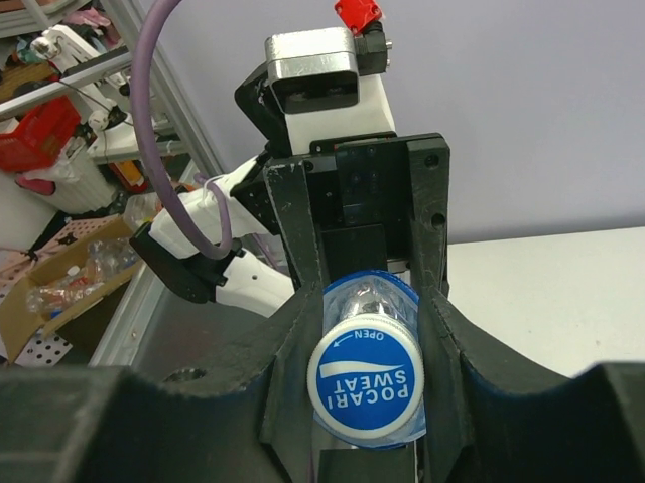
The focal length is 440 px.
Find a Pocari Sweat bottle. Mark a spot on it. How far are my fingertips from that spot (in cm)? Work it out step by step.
Where the fingertips would meet: pixel (369, 294), depth ≈ 14.9 cm
Pocari Sweat bottle: pixel (365, 367), depth ≈ 10.6 cm
Forward = object depth - fingertip depth = 10.6 - 14.9 = -4.3 cm
Right of the fingertips ≈ 0.0 cm
Down from the fingertips ≈ 1.3 cm
Distance = √(forward² + right² + down²) = √((-4.3)² + 0.0² + 1.3²) = 4.5 cm
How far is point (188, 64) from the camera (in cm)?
60.5
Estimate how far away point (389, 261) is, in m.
0.279
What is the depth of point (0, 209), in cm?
220.3
